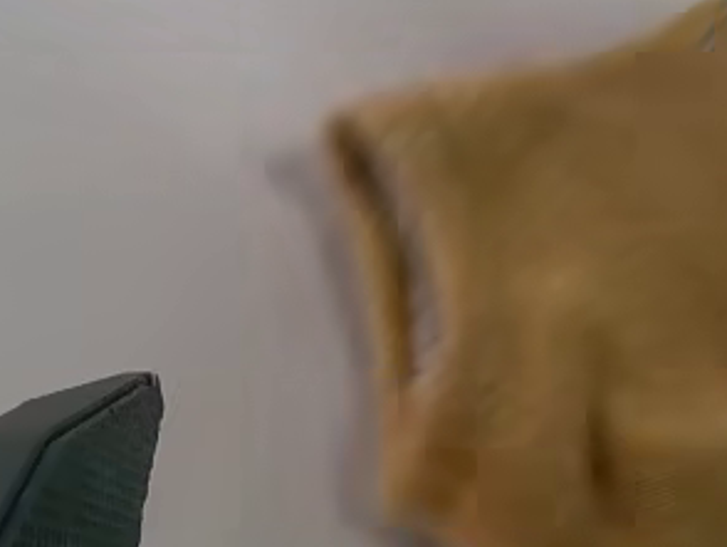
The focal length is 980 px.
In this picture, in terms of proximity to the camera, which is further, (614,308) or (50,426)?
(614,308)

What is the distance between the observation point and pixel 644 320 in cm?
14.9

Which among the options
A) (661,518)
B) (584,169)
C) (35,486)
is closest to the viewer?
(35,486)

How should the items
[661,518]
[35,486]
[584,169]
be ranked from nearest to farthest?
[35,486] < [661,518] < [584,169]

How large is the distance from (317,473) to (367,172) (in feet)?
0.172

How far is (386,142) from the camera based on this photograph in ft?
0.518

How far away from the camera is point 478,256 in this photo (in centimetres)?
14.8

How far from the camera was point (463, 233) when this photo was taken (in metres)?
0.149

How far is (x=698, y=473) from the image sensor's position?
0.131 metres

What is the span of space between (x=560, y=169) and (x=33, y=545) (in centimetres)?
11.8

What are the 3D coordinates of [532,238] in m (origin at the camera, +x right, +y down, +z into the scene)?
(0.027, -0.005, 0.154)

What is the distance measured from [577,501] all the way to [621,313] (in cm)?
3.4

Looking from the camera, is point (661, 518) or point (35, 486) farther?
point (661, 518)

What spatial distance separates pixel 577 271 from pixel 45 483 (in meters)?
0.098

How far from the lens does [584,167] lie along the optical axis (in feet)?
0.550

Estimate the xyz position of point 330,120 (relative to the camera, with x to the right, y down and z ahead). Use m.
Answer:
(-0.005, -0.026, 0.171)

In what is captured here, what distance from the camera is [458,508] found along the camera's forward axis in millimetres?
128

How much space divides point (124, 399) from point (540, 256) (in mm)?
80

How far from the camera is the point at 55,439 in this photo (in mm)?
78

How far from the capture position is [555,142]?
16.9cm

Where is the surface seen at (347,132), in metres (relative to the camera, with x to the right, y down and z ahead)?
(-0.002, -0.023, 0.164)

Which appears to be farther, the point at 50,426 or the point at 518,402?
the point at 518,402

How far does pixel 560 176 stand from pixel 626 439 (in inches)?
1.97
